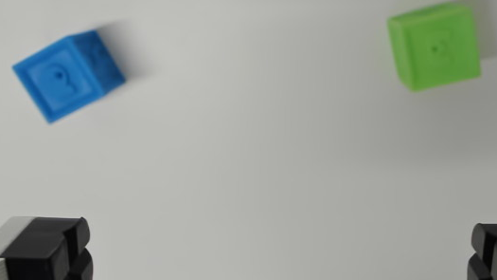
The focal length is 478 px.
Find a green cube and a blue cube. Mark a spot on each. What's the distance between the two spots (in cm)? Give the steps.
Green cube: pixel (434, 46), depth ≈ 37.0 cm
Blue cube: pixel (68, 75), depth ≈ 38.3 cm
Difference in the image plane ≈ 28.8 cm
Depth difference = 38.3 - 37.0 = 1.3 cm
Total distance = √(difference in the image plane² + depth difference²) = √(28.8² + 1.3²) = 28.8 cm
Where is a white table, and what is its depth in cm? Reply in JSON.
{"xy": [264, 162], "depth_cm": 44.9}
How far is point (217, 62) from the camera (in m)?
0.427
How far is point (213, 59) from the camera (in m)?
0.427
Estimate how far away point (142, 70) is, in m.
0.431
